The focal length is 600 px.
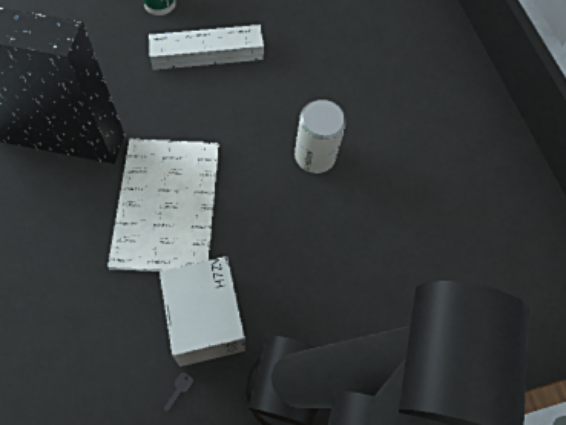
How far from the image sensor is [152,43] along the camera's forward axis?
0.984 m

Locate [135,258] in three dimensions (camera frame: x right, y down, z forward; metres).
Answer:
(-0.214, 0.064, 0.881)

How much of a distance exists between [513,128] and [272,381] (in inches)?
23.29

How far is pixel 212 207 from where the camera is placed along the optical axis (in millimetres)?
916

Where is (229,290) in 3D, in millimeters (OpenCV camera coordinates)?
(-70, 97, 787)

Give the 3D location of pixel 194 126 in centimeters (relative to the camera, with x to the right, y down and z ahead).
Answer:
(-14.8, -14.1, 97.6)

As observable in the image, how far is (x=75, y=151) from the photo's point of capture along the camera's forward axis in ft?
3.030

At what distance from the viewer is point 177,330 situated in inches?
30.15

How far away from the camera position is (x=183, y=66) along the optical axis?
101.4cm

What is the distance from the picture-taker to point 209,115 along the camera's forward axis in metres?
0.984

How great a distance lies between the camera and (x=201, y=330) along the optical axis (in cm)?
76.8

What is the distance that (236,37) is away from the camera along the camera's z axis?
39.24 inches

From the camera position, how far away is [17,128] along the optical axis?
88.4 cm
